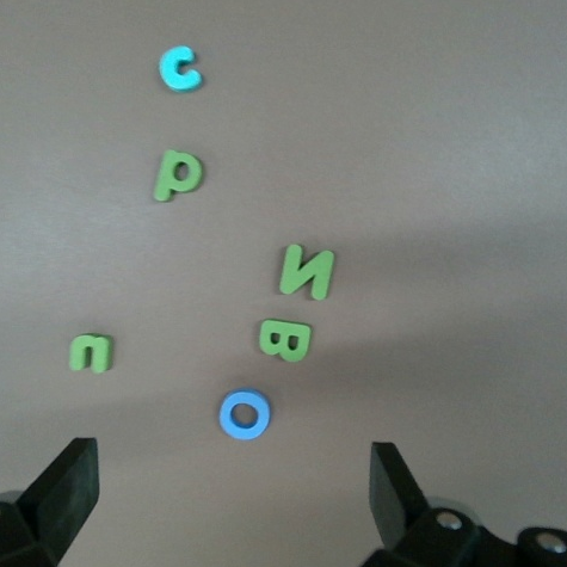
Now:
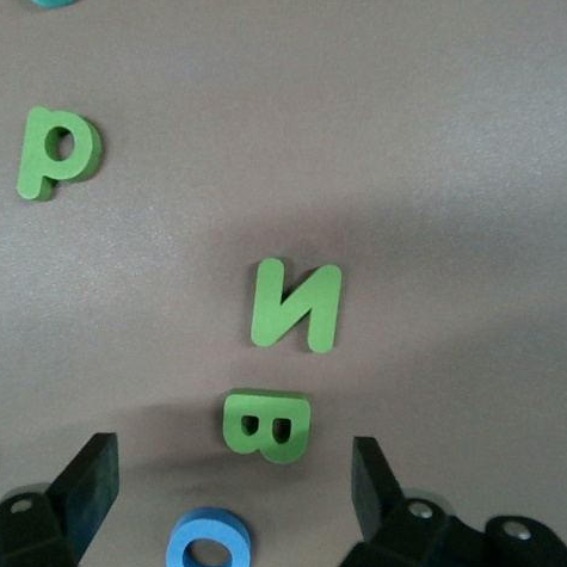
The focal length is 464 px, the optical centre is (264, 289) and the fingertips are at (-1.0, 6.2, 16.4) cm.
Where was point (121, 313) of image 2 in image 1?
[204, 269]
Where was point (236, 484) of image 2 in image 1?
[264, 372]
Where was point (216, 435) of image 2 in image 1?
[255, 342]
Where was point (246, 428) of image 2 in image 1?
[273, 340]
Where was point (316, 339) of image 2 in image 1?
[316, 292]
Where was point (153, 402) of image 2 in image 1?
[218, 322]
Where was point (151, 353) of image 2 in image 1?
[220, 294]
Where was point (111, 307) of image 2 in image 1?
[199, 265]
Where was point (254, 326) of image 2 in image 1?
[282, 282]
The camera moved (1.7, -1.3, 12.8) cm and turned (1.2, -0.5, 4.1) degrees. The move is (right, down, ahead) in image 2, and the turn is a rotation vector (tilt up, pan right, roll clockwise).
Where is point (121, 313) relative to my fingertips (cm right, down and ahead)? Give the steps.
Same point in image 1: (204, 269)
Lens distortion: small
With the camera's turn undone = (204, 269) rotated by (-1.2, 0.5, -4.1) degrees = (207, 283)
Shift in x = 207 − 121 = 86 px
Pixels from centre = 207 − 264 = -57 px
Depth = (focal length × move right − pixels from centre × move ahead) / shift = (464 × 1.7 − (-57) × 12.8) / 86 = (788.8 − (-729.6)) / 86 = 1518.4 / 86 = 17.7 cm
Right of the camera = (x − centre x) × depth / focal length = (121 − 264) × 17.7 / 464 = -5.5 cm
Down from the camera = (y − centre y) × depth / focal length = (313 − 289) × 17.7 / 464 = 0.9 cm
From the fingertips = (right, down, depth) − fingertips = (-5.5, 0.9, 17.7) − (-1.0, 6.2, 16.4) = (-4.5, -5.3, 1.3) cm
Is that point where the fingertips would close? no
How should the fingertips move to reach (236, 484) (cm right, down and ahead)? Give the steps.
Same point in image 1: (264, 372)
Lens distortion: small
With the camera's turn undone = (264, 372) rotated by (-1.2, 0.5, -4.1) degrees = (274, 382)
Shift in y = 382 − 484 = -102 px
Pixels from centre = 382 − 289 = 93 px
Depth = (focal length × move down − pixels from centre × move ahead) / shift = (464 × (-1.3) − 93 × 12.8) / (-102) = (-603.2 − 1190.4) / (-102) = -1793.6 / (-102) = 17.6 cm
Right of the camera = (x − centre x) × depth / focal length = (236 − 264) × 17.6 / 464 = -1.1 cm
Down from the camera = (y − centre y) × depth / focal length = (484 − 289) × 17.6 / 464 = 7.4 cm
From the fingertips = (right, down, depth) − fingertips = (-1.1, 7.4, 17.6) − (-1.0, 6.2, 16.4) = (-0.1, 1.2, 1.2) cm
Is that point where the fingertips would close? maybe
